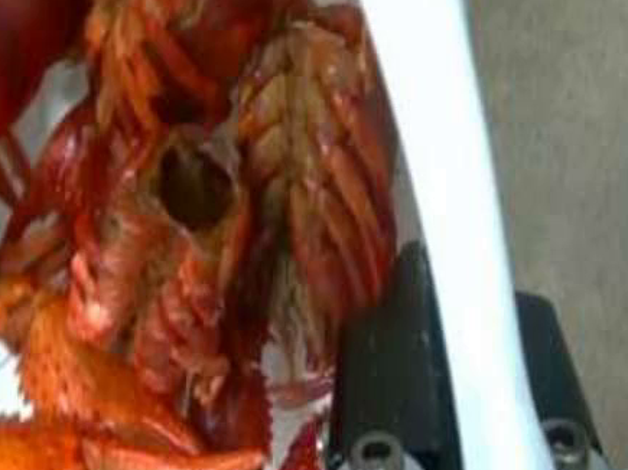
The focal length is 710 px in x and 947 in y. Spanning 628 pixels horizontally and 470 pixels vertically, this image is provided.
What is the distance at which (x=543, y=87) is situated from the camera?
0.732 metres

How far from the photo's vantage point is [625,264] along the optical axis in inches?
28.43

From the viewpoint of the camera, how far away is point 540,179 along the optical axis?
748 mm

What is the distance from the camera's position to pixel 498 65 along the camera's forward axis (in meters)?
0.748

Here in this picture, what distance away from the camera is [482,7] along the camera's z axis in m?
0.745

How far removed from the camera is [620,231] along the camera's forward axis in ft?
2.364

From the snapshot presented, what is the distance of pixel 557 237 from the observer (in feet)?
2.459
